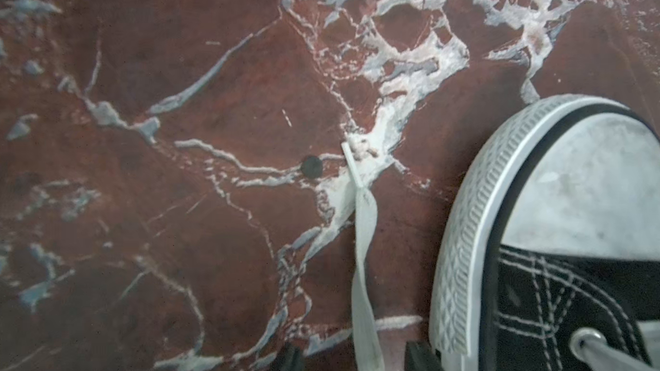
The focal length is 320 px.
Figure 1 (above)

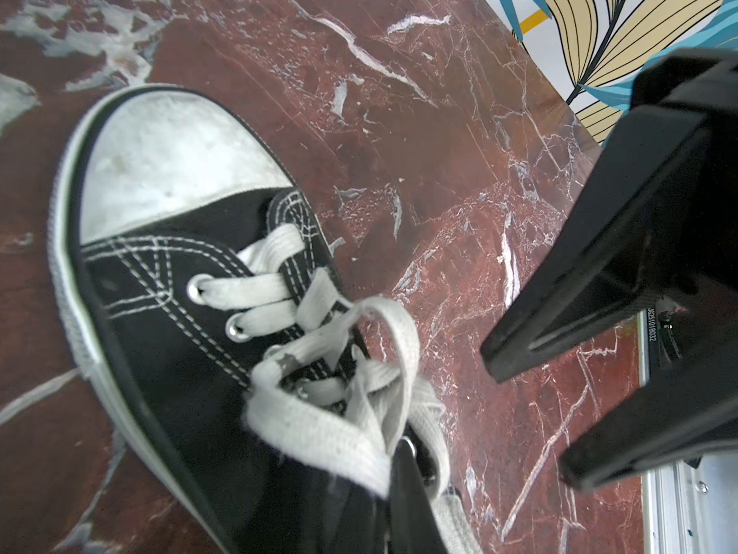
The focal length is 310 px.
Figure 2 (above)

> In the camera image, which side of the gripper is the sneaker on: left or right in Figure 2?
Left.
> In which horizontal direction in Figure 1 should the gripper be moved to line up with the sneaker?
Right.
